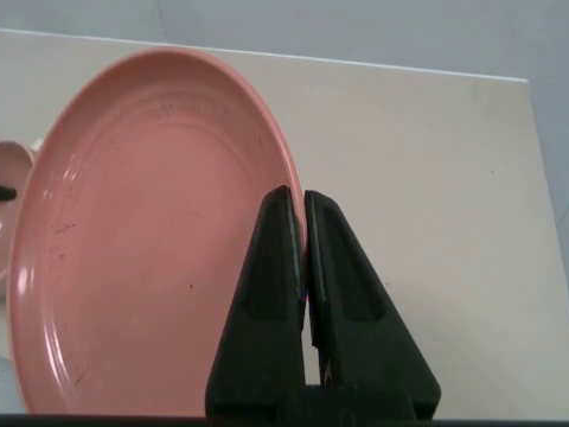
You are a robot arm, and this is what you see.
Prompt: Is point (25, 330) farther from the camera than point (266, 24), or is it the other way around?
Response: point (266, 24)

Prompt: Is the plate at (140, 237) farther from the camera than point (551, 40), or is it the other way around?
Response: point (551, 40)

Prompt: I'm checking: point (97, 287) further than 0.3 m from the camera?
Response: no

Prompt: Point (64, 230) — depth?
Response: about 0.191 m

